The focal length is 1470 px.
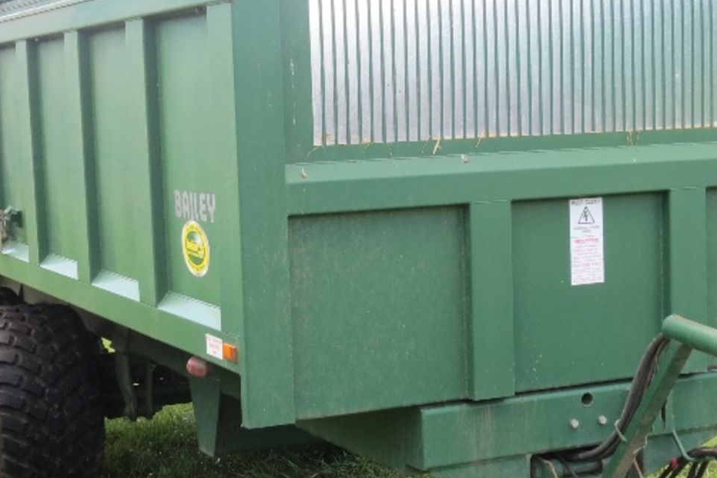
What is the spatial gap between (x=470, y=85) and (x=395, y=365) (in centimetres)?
81

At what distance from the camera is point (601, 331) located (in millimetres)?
4305

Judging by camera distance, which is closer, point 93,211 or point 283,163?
point 283,163

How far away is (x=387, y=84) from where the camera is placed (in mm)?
4015

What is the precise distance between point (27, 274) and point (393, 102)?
2350mm

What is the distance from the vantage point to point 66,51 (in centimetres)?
515

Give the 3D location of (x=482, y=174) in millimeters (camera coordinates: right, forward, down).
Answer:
(343, 4074, -179)

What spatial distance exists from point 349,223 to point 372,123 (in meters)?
0.28

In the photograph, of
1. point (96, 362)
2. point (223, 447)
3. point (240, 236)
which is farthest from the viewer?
point (96, 362)

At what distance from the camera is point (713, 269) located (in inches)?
176

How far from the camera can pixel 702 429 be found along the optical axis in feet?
15.0

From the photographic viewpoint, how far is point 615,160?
13.9ft

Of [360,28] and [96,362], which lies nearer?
[360,28]

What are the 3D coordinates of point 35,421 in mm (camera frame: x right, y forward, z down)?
(-1282, 5822, 724)

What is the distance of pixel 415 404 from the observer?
412 cm

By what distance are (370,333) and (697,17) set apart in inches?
55.3

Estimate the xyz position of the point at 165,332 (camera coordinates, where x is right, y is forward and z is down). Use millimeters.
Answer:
(-589, 4472, 284)

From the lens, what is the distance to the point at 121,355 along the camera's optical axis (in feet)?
19.3

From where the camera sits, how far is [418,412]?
4112mm

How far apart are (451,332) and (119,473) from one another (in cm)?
291

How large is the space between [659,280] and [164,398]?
8.45 feet

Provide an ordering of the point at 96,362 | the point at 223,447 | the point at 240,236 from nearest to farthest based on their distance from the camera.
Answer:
the point at 240,236 → the point at 223,447 → the point at 96,362
